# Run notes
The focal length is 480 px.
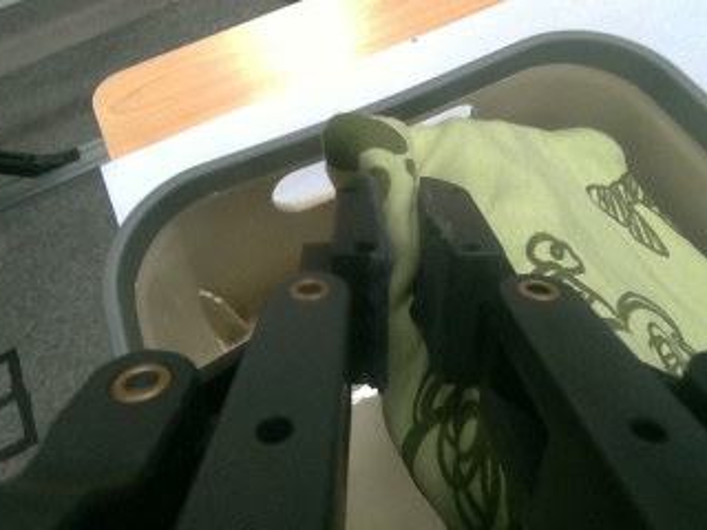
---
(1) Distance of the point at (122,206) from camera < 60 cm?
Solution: Yes
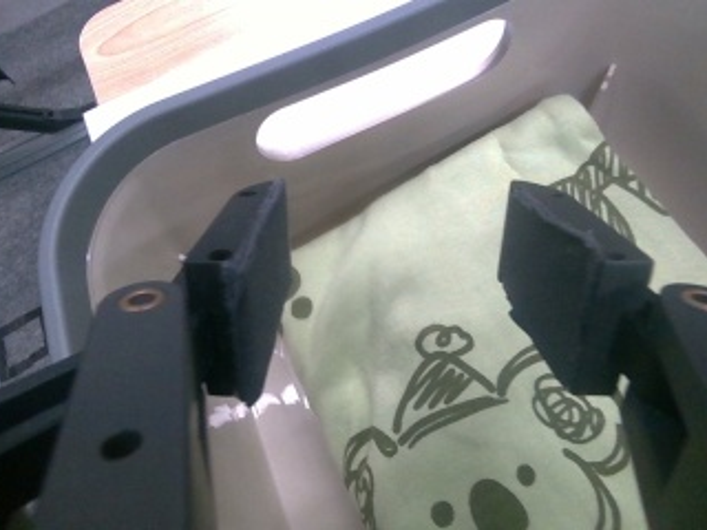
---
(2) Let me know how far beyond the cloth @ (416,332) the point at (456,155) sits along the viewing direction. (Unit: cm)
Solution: 2.5 cm
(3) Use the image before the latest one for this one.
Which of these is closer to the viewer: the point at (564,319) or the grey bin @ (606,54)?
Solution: The point at (564,319)
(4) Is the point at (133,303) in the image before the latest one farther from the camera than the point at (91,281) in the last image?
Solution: Yes
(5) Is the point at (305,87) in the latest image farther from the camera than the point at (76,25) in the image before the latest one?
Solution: No
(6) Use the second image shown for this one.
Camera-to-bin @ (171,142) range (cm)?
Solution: 13.2 cm
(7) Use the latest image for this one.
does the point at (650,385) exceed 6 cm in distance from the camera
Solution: Yes
